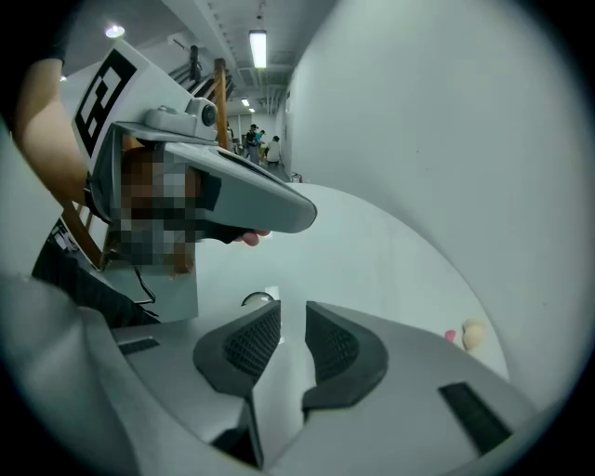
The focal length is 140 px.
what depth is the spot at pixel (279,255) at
About 11.1 in
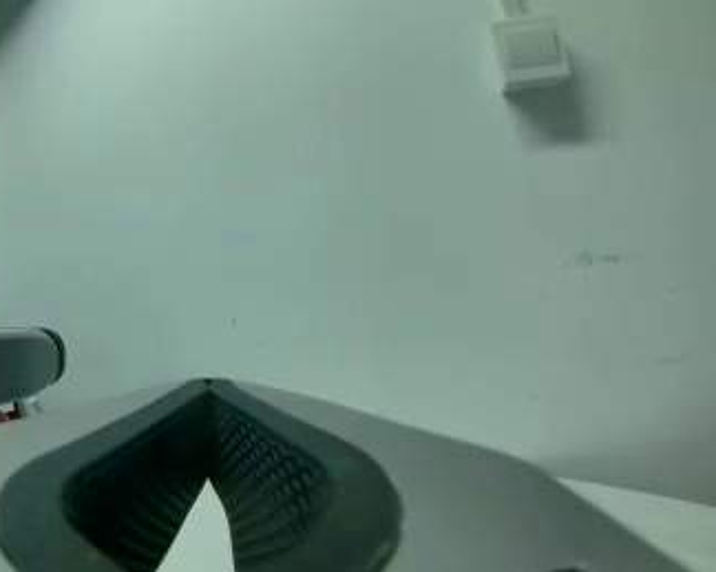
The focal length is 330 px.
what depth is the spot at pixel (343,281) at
About 22.0 in
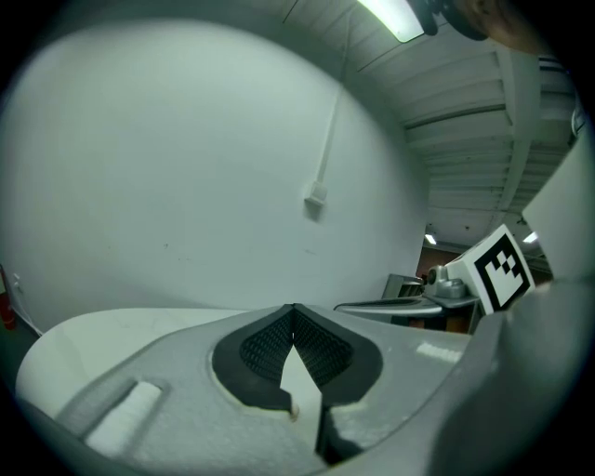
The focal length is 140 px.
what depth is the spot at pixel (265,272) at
About 23.1 in
